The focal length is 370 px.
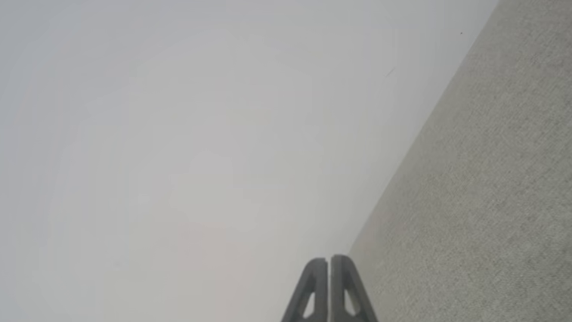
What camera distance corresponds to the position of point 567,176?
172 millimetres

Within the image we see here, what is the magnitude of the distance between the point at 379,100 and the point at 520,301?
428 mm

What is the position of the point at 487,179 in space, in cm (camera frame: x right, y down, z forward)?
(13.0, 1.1, 23.1)

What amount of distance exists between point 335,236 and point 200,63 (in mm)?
355

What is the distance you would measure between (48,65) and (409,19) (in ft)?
1.565

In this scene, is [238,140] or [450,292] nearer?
[450,292]

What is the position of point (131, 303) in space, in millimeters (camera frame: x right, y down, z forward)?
(-264, 243, 639)

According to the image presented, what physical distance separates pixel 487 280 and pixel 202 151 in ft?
1.500

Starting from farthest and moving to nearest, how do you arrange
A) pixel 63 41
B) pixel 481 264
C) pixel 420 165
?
pixel 63 41, pixel 420 165, pixel 481 264

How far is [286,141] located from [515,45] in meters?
0.370

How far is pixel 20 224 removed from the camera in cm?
61.5

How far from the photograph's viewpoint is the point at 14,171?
0.579m

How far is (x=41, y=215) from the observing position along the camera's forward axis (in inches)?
24.02

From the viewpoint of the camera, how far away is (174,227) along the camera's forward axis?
1.994ft

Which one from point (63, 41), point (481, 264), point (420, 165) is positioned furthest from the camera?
point (63, 41)

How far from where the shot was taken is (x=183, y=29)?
1.658 ft

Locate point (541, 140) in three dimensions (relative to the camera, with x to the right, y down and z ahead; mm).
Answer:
(143, -12, 199)

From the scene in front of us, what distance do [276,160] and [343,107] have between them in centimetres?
13.2

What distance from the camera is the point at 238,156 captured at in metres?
0.582

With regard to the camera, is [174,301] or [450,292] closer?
[450,292]

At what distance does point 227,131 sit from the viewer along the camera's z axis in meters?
0.571

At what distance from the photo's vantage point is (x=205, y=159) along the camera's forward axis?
0.583 metres
